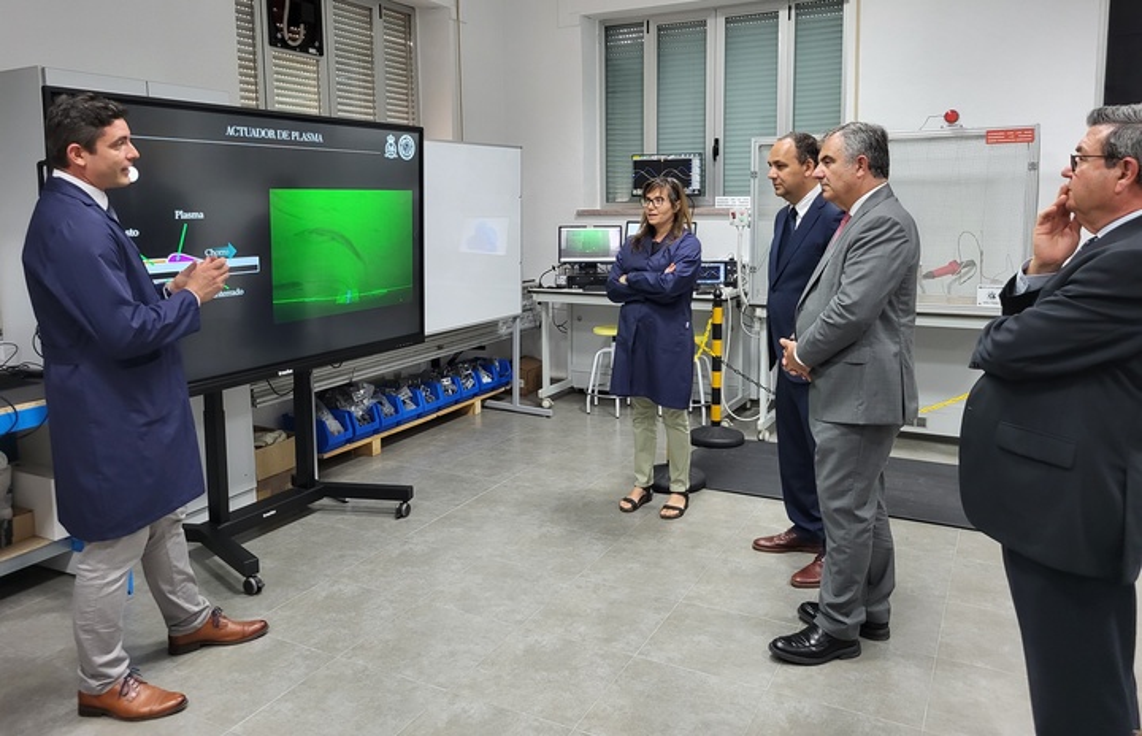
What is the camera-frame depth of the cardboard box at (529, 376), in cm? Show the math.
Opposite edges: (526, 355), (526, 396)
Real span parallel to the image plane ≈ 30.8 cm
Span in the image = 396 − 355 = 41 px
Focal length ≈ 880 px
Depth = focal length × real span / span in the image = 880 × 30.8 / 41 = 661.1 cm
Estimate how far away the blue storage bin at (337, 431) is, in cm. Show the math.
Opposite edges: (327, 408), (327, 453)
Real span parallel to the image plane ≈ 24.1 cm
Span in the image = 453 − 408 = 45 px
Depth = focal length × real span / span in the image = 880 × 24.1 / 45 = 471.3 cm
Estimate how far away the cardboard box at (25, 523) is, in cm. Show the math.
Opposite edges: (20, 507), (20, 542)
Real span parallel to the image plane ≈ 12.9 cm
Span in the image = 542 − 507 = 35 px
Depth = focal length × real span / span in the image = 880 × 12.9 / 35 = 324.3 cm
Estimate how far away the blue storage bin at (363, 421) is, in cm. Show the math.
Opposite edges: (349, 425), (380, 415)
Real span parallel to the image plane ≈ 18.2 cm
Span in the image = √((380 − 349)² + (425 − 415)²) = 33 px
Depth = focal length × real span / span in the image = 880 × 18.2 / 33 = 485.3 cm
